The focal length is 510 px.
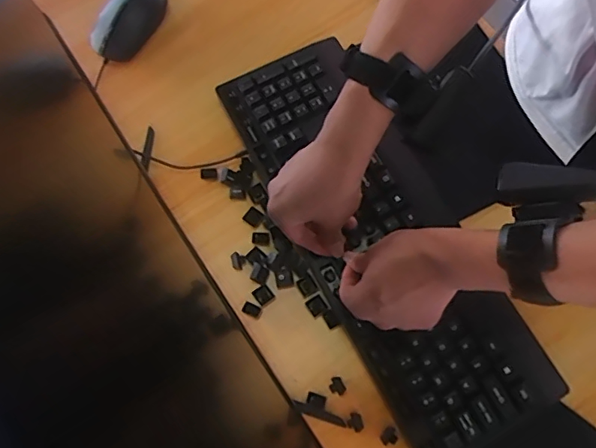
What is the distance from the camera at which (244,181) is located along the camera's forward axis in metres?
0.548

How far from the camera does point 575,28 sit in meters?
0.410

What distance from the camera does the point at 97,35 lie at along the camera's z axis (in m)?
0.597

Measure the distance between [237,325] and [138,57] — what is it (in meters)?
0.338

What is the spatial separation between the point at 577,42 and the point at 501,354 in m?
0.271

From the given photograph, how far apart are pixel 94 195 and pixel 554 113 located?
46.5 centimetres

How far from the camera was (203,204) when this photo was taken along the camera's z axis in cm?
54.8

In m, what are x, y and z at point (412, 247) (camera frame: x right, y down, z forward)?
(0.088, 0.018, 0.392)

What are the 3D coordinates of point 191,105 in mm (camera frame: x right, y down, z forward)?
(-122, -136, 588)

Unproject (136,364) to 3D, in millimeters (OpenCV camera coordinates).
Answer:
(-158, 137, 501)

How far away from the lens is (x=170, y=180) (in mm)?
556

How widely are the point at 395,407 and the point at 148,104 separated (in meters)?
0.417

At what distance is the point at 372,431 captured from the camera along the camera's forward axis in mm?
468

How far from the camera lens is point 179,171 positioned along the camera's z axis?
55.6cm

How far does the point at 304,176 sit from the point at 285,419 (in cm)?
22.7

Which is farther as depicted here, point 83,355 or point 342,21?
point 342,21

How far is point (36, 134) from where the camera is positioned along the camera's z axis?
21.94 inches

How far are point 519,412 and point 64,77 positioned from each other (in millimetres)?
590

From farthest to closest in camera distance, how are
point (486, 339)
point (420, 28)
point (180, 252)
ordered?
1. point (180, 252)
2. point (486, 339)
3. point (420, 28)

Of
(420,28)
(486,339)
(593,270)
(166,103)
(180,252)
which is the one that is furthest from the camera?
(166,103)

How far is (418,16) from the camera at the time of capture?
35.9 cm

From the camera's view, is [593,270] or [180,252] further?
[180,252]

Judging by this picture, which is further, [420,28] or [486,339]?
[486,339]
